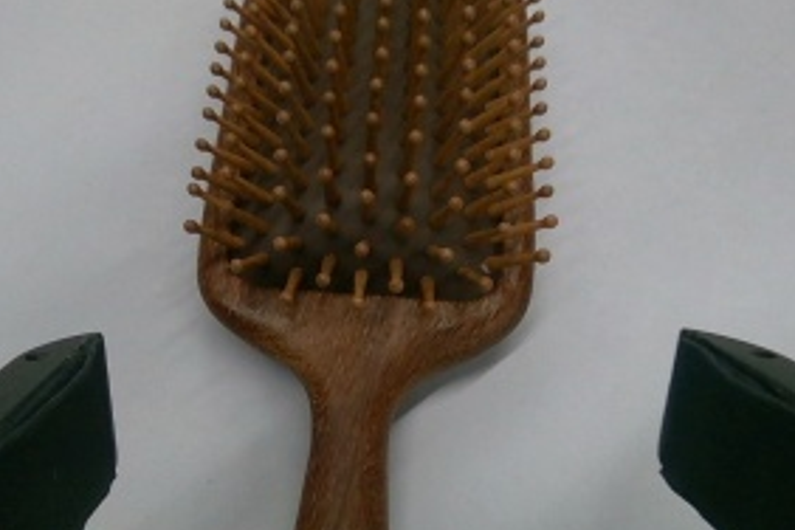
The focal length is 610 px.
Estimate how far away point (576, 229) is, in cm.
16.4
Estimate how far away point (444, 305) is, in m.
0.139
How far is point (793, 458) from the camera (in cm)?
7.0
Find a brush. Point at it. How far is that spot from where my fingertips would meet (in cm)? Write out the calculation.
Where the fingertips would meet: pixel (374, 362), depth ≈ 11.4 cm
Brush: pixel (367, 226), depth ≈ 13.6 cm
Forward = object depth − fingertip depth = 13.6 − 11.4 = 2.2 cm
Right of the fingertips ≈ 0.1 cm
Down from the fingertips ≈ -2.9 cm
Distance = √(forward² + right² + down²) = √(2.2² + 0.1² + (-2.9)²) = 3.6 cm
